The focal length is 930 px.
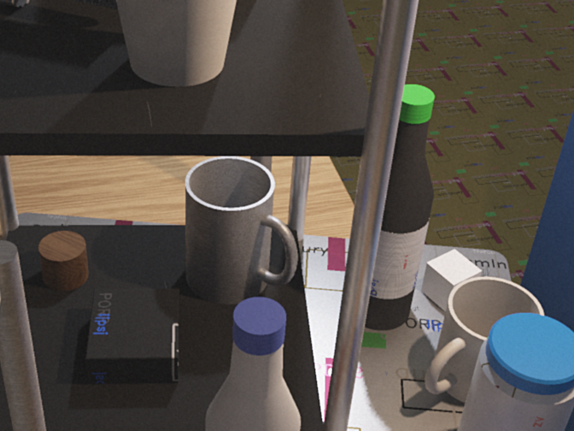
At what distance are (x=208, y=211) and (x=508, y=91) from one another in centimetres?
226.0

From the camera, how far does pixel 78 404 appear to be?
0.738 meters

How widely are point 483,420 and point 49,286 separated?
15.78 inches

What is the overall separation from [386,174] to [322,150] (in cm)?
3.9

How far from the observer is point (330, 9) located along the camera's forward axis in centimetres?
63.2

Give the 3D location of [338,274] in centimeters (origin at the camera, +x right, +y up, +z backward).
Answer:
(5.0, -5.7, -89.9)

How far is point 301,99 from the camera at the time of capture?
540 millimetres

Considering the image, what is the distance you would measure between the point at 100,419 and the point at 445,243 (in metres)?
1.651

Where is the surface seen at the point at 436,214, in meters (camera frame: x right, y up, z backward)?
(0.379, 0.003, -2.374)

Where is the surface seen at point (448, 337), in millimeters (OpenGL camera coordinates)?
(133, -100, -769)

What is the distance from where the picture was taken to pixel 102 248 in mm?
884

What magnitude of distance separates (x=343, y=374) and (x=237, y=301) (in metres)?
0.226

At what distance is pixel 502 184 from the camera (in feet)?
8.178

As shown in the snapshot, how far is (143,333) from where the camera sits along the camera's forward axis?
760 millimetres

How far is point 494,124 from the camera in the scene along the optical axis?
2.721 metres

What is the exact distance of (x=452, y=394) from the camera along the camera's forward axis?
78.9 cm

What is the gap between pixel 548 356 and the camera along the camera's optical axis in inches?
25.59

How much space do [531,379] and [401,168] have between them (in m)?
0.200
